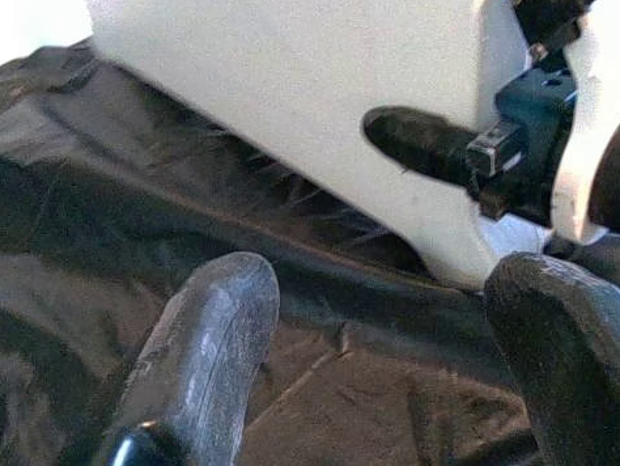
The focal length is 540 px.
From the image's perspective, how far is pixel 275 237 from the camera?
33.0cm

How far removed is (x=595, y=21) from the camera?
0.549 feet

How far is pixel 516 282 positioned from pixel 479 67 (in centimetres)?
13.2

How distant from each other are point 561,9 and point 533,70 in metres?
0.038

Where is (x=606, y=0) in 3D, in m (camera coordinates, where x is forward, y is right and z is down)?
(0.167, 0.097, -0.076)

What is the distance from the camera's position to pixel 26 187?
0.401m

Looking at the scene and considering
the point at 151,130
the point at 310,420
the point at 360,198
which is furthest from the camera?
the point at 151,130

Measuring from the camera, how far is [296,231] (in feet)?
1.089

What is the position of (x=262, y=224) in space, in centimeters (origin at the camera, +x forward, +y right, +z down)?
(34.0, -3.0, -0.5)

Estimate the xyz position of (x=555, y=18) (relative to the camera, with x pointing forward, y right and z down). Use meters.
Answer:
(0.168, 0.081, -0.070)

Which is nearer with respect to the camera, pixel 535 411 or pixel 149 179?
pixel 535 411

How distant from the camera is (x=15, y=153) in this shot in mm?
431

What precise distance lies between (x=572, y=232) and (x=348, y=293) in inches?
5.12

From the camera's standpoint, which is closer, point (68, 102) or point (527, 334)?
point (527, 334)

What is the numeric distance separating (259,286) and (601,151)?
0.149m

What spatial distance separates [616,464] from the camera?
0.062 m

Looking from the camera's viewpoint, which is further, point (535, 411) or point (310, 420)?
point (310, 420)

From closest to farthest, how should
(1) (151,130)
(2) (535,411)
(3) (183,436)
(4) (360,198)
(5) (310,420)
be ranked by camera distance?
1. (3) (183,436)
2. (2) (535,411)
3. (5) (310,420)
4. (4) (360,198)
5. (1) (151,130)

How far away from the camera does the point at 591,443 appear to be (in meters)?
0.066

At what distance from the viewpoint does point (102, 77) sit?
1.742 ft

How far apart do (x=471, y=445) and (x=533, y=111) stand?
0.141m

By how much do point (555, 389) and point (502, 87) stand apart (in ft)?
0.516

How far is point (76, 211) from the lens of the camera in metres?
0.380
